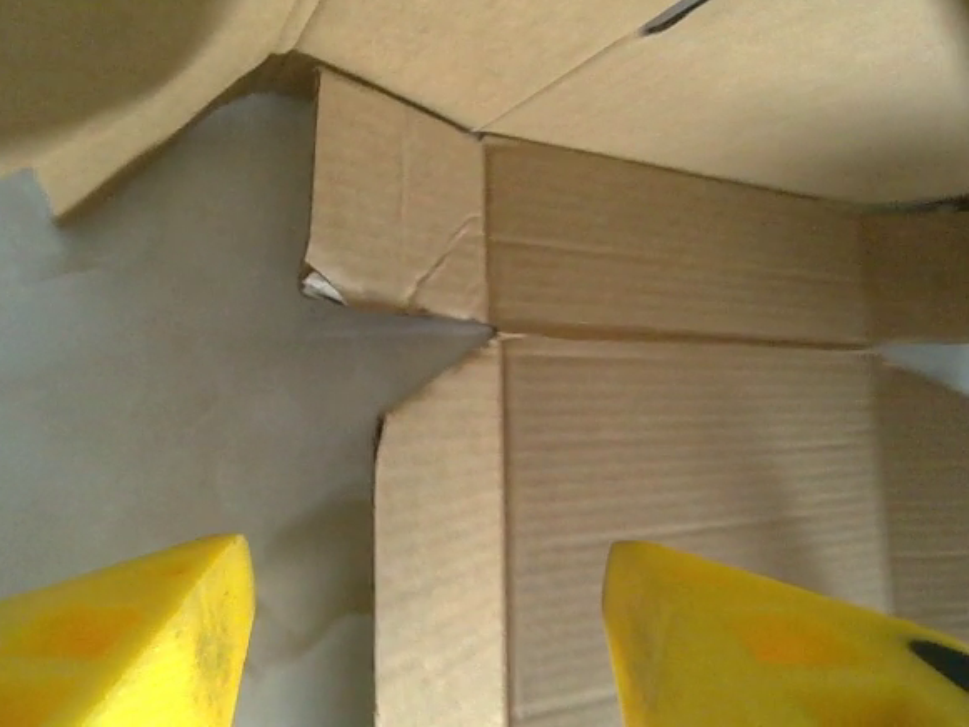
The gripper is lined up with the box at <529, 155> once it moves 25 mm to the right and 39 mm up.
Measured along the approach axis, the fingertips are short of the box at <529, 155> by 101 mm.
